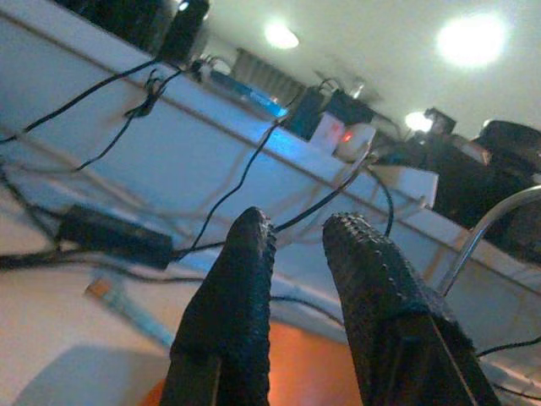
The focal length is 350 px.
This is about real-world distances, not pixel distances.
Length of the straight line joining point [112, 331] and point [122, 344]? 1.8 cm
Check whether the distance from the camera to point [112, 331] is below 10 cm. no
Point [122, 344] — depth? 28.1 cm
